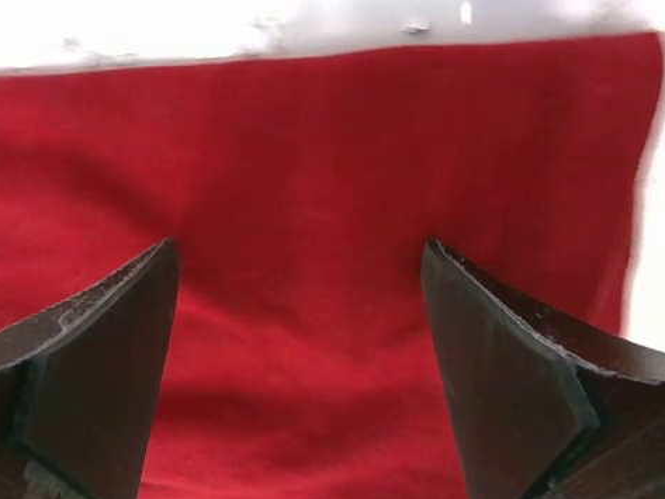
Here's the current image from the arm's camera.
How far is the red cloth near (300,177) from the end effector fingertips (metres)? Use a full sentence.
The straight-line distance between the gripper tips and the red cloth near (300,177) is 0.022 metres.
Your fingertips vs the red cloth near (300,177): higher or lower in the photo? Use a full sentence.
In the photo, the fingertips appear lower than the red cloth near (300,177).
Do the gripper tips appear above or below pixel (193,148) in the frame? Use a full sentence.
In the frame, the gripper tips are below pixel (193,148).
